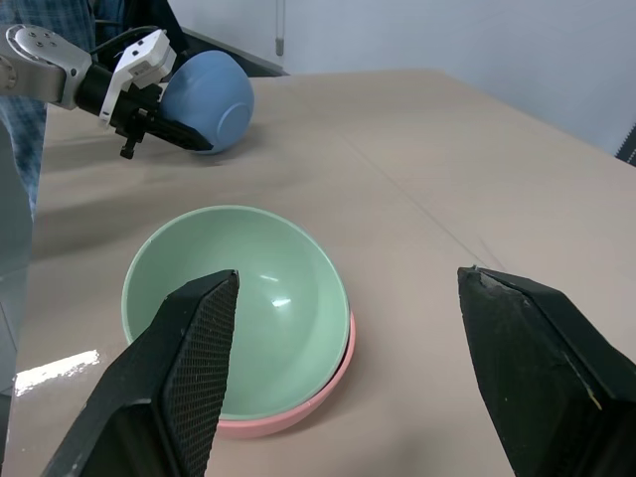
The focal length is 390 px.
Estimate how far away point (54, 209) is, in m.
0.395
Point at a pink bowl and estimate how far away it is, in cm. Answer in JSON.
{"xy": [276, 422], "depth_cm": 19.6}
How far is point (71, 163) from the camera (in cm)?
46.1
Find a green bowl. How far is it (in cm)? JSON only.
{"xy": [292, 307], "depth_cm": 27.7}
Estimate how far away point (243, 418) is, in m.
0.193
